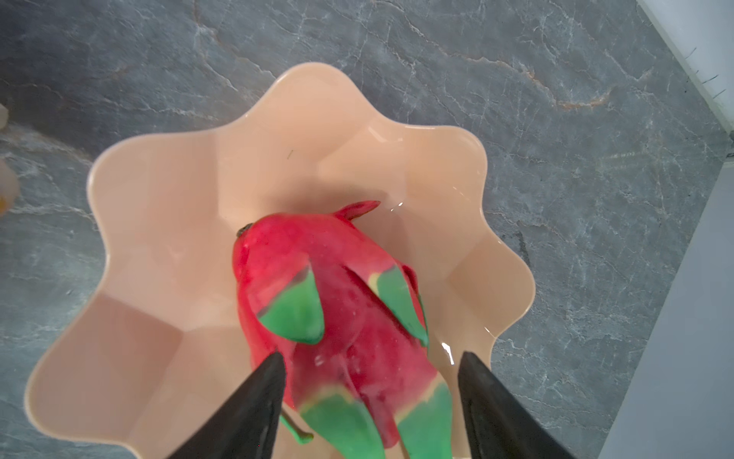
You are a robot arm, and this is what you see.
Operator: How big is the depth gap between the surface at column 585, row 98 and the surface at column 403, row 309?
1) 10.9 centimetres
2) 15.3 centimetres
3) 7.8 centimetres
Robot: 2
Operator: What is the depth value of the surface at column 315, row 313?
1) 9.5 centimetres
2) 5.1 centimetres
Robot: 1
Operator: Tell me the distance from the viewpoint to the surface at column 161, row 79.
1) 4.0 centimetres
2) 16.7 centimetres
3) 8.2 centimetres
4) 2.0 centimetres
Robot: 2
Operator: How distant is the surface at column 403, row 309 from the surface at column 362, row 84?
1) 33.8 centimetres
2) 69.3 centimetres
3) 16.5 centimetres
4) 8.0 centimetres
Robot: 3
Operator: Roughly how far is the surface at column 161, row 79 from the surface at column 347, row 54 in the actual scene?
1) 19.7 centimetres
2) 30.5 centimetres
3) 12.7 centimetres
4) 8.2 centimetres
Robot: 3
